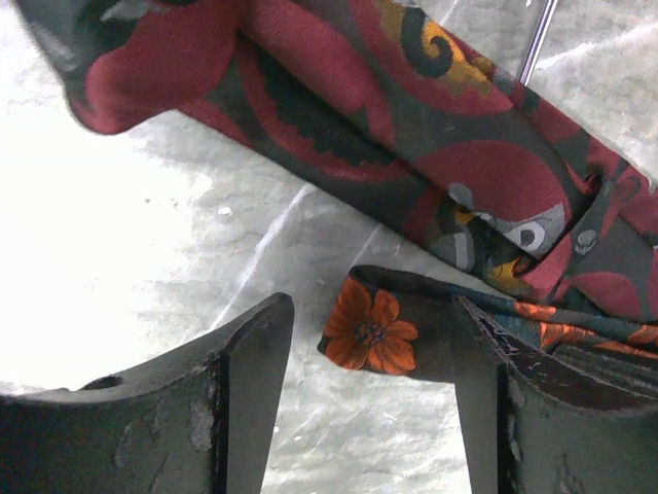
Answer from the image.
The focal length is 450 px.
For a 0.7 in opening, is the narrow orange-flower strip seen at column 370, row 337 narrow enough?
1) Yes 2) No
2
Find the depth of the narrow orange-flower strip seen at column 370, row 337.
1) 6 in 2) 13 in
1
